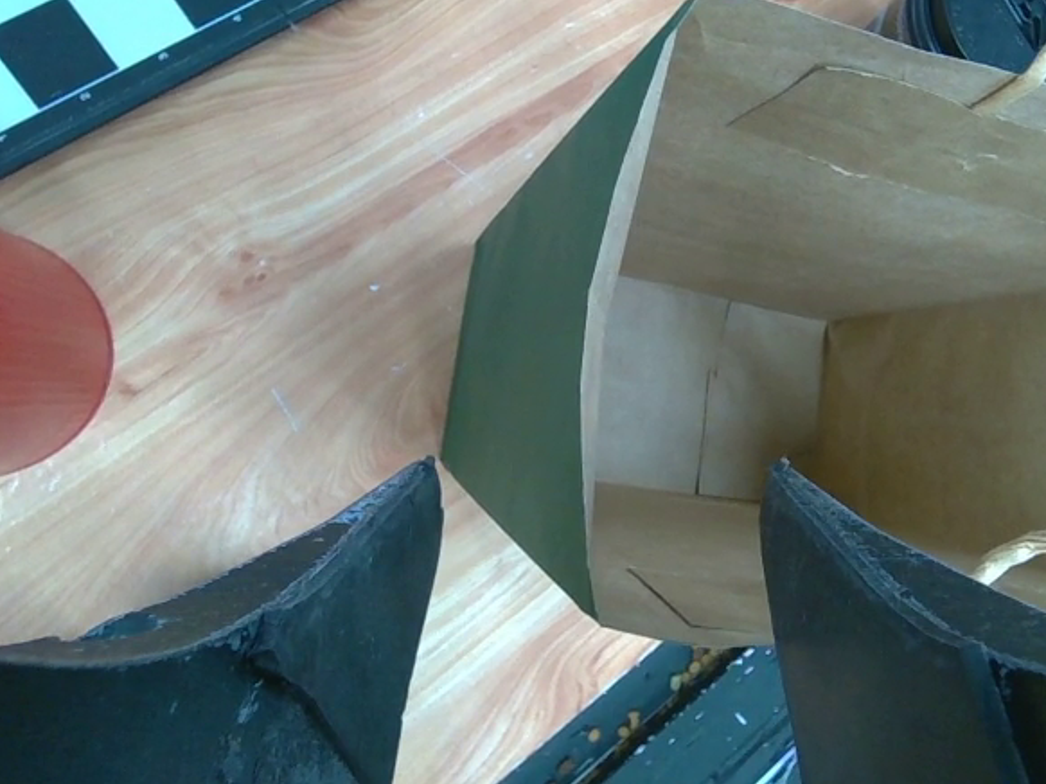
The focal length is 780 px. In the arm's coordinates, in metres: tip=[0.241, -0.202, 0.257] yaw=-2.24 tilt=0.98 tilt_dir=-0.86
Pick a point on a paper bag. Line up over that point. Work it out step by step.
Paper bag: pixel (913, 274)
Going straight down, the gripper lands at: (585, 473)
Gap right in the image ≈ 0.165 m
Gap up in the image ≈ 0.075 m
Image right, in the arm's axes = (cos(yaw), sin(yaw)) = (cos(-2.24), sin(-2.24)) = (-0.620, -0.784)
Image up, in the arm's axes = (-sin(yaw), cos(yaw)) = (0.784, -0.620)
Move = gap right * image right + gap up * image up = 0.165 * (-0.620, -0.784) + 0.075 * (0.784, -0.620) = (-0.044, -0.176) m
Target = tip + move = (0.241, -0.202) + (-0.044, -0.176) = (0.197, -0.378) m
Distance to move = sqrt((-0.044)^2 + (-0.176)^2) = 0.181 m
Lined up before the move (within 0.02 m)? 0.181 >= 0.02, so no
